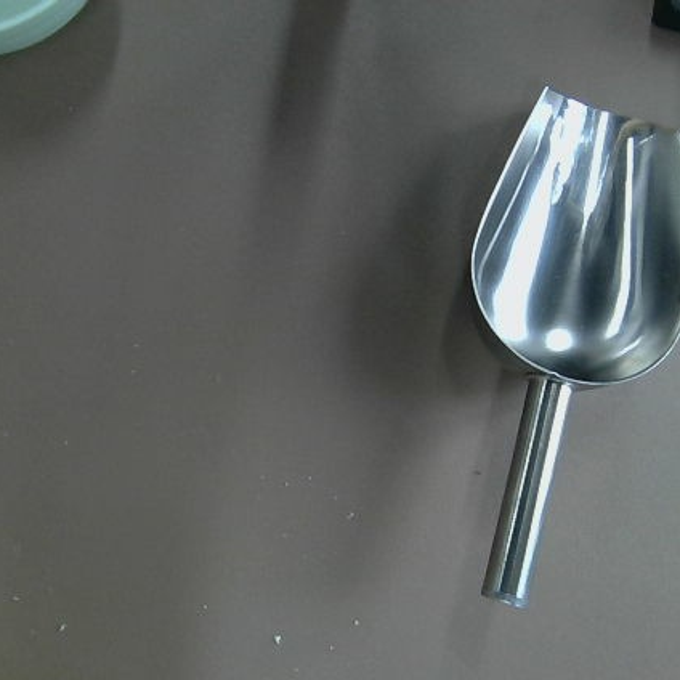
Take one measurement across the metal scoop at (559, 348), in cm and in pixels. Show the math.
True size ≈ 7.8 cm
Edge pixels: (493, 348), (674, 348)
Apparent size = 674 − 493 = 181 px
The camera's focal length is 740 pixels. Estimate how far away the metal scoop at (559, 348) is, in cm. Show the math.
Depth = focal length × true size ÷ apparent size = 740 × 7.8 ÷ 181 = 31.9 cm
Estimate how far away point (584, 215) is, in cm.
34.2
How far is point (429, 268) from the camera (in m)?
0.354
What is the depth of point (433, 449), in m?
0.350
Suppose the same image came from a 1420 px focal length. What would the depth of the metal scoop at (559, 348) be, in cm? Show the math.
Depth = focal length × true size ÷ apparent size = 1420 × 7.8 ÷ 181 = 61.2 cm
